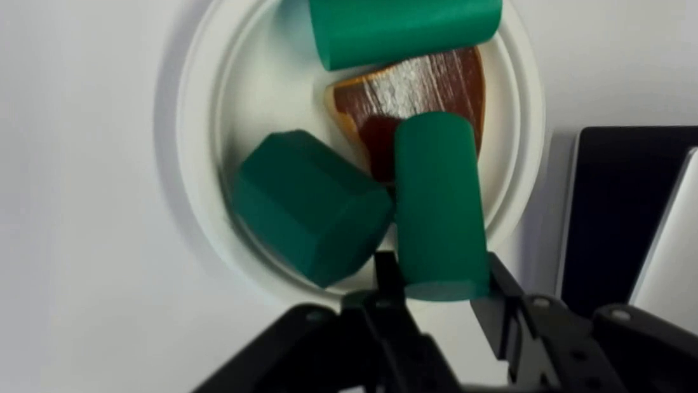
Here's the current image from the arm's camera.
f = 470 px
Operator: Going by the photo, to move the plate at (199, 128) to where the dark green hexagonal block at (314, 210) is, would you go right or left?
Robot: Right
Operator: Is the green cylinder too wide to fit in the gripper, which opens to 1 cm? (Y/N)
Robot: Y
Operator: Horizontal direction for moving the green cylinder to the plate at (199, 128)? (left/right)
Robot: Left
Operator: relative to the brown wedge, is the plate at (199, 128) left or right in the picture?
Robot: Left
